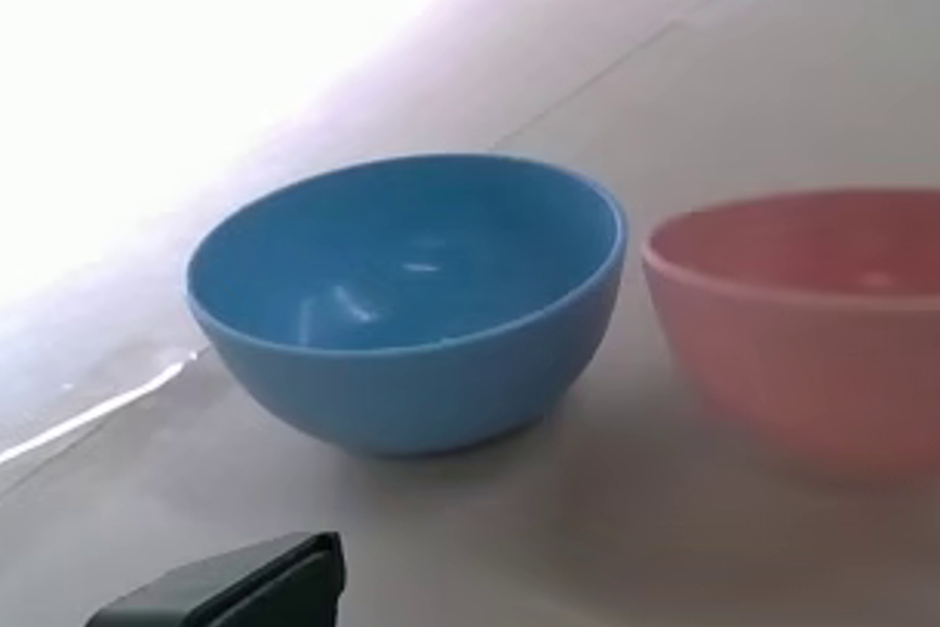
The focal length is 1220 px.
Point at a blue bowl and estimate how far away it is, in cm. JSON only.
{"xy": [407, 305], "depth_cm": 39.9}
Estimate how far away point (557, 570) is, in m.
0.308
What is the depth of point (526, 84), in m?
0.625
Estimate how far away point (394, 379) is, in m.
0.319
